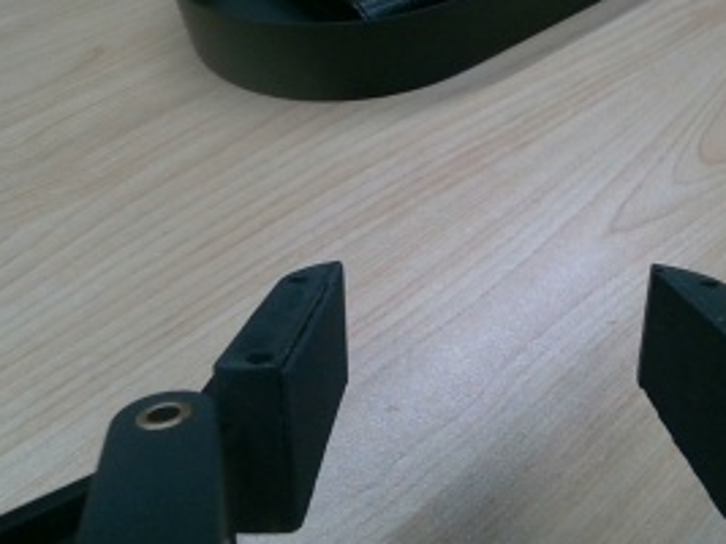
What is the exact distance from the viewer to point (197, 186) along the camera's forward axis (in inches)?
8.15

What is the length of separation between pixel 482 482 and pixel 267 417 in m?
0.073

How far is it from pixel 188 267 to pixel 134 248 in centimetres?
2.1

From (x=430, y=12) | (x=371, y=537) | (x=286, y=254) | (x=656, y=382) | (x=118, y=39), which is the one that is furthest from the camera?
(x=118, y=39)

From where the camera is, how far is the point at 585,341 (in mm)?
147

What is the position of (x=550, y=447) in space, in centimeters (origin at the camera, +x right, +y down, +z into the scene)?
(4.3, 4.0, 13.1)

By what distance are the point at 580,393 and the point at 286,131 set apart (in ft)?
0.459

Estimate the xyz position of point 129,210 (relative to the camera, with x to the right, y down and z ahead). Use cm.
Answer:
(-7.5, -2.0, 20.3)

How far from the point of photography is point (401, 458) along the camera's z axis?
0.135 m

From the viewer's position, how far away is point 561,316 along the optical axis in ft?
0.500

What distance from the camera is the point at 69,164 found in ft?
0.732

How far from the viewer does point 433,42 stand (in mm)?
214

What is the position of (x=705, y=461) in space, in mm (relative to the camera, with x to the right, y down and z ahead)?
(48, 26, 77)

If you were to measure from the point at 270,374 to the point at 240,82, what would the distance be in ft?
0.628

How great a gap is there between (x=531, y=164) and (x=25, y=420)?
161 mm

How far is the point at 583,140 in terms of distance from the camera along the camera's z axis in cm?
19.6

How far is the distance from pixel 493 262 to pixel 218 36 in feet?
0.453

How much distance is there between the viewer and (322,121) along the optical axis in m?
0.222

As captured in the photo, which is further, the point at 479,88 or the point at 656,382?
the point at 479,88

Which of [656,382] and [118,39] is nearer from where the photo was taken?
[656,382]

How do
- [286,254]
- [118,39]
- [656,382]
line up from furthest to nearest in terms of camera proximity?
[118,39] > [286,254] > [656,382]

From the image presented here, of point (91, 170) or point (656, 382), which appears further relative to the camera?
point (91, 170)

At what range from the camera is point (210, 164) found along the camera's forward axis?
0.213 metres
